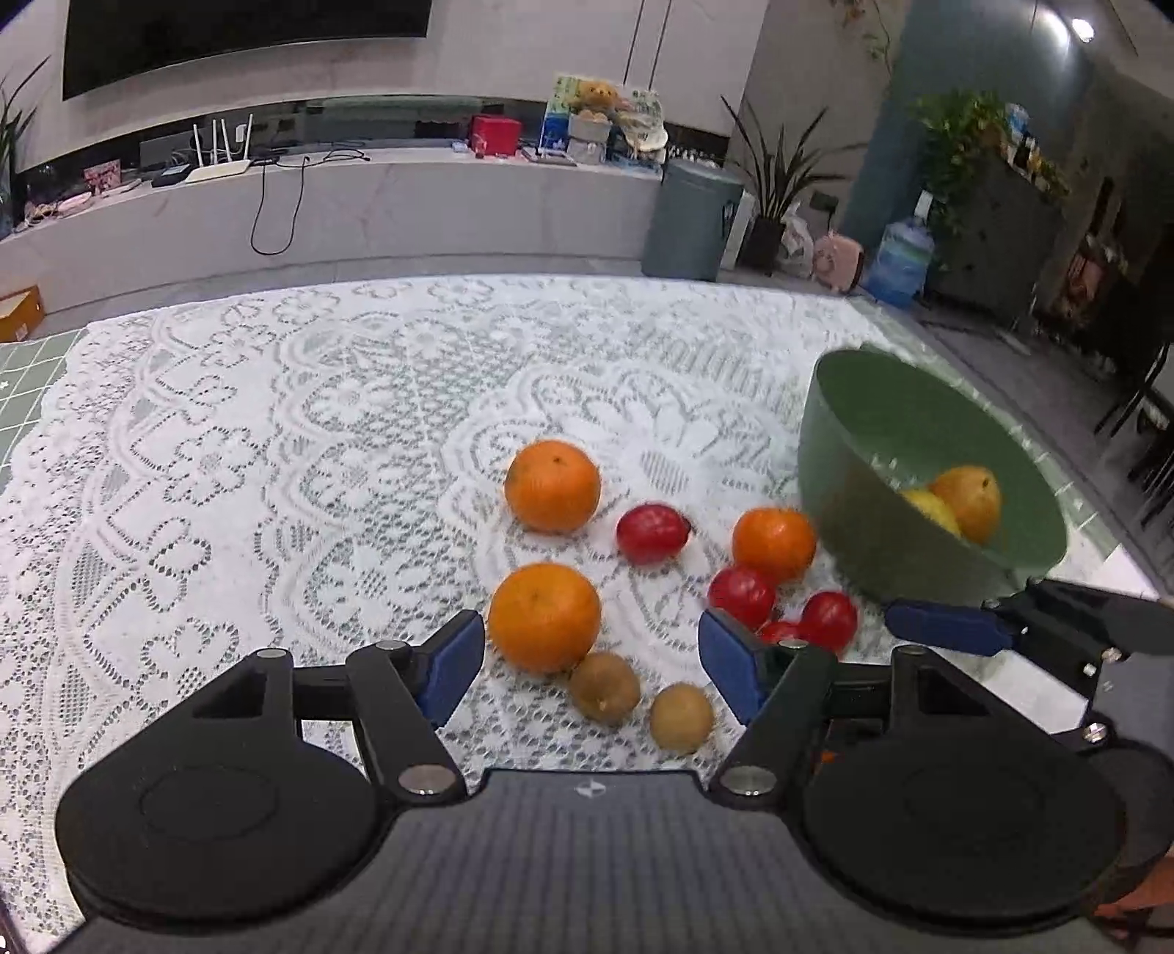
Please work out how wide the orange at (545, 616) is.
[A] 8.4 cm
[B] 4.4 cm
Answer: [B] 4.4 cm
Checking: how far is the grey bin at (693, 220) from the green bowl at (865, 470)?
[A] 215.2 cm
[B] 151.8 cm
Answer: [B] 151.8 cm
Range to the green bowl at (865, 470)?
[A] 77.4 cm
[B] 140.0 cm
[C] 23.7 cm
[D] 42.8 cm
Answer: [C] 23.7 cm
